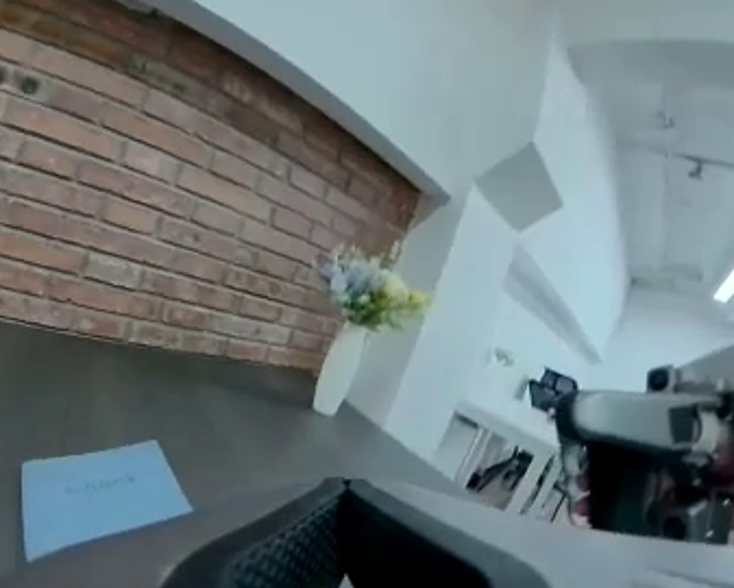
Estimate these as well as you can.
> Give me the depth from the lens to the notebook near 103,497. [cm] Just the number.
22.2
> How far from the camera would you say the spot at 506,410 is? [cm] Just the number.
151.5
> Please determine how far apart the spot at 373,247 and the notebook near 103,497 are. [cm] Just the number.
92.0
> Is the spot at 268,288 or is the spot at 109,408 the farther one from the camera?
spot at 268,288
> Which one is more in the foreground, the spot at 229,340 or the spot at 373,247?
spot at 229,340
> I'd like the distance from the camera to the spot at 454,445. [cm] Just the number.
158.1
